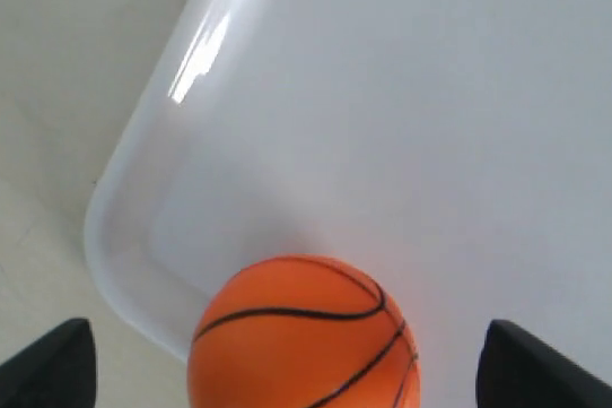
Input: Which would be closer to the fingertips, the orange ball or the white tray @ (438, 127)?
Output: The orange ball
